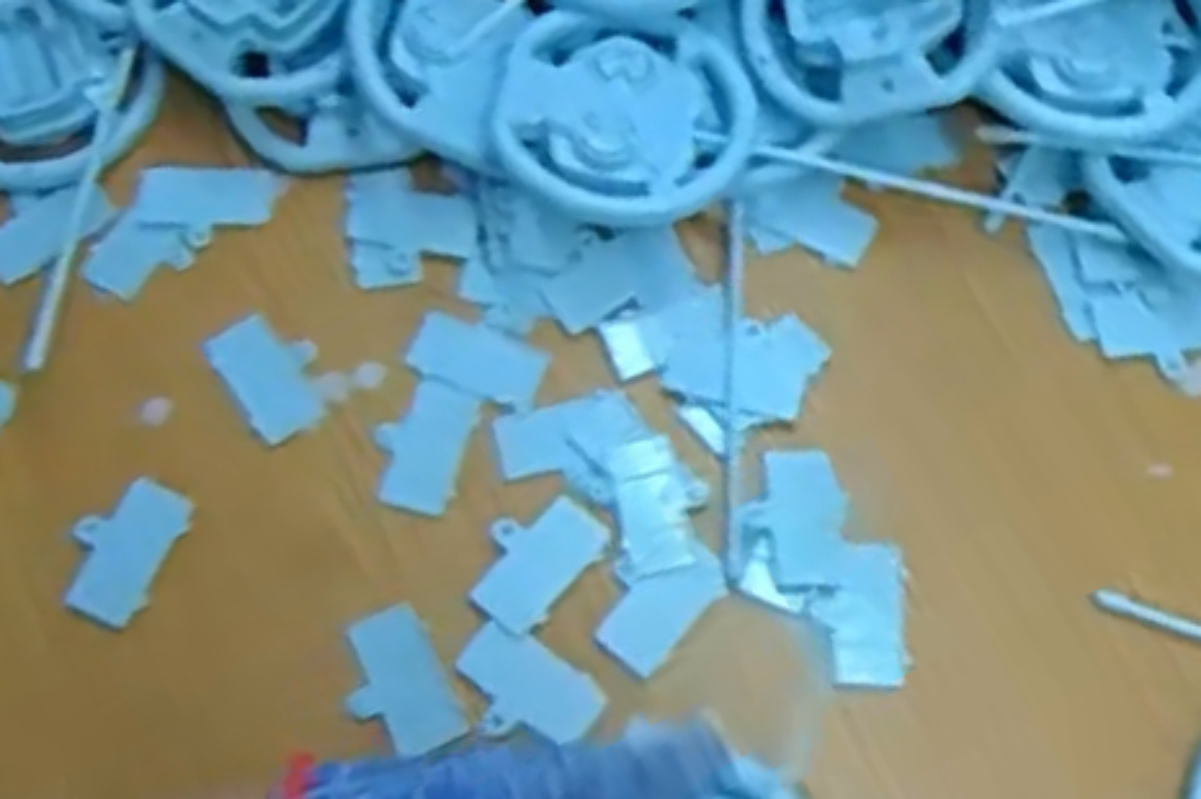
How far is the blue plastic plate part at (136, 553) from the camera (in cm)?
61.1
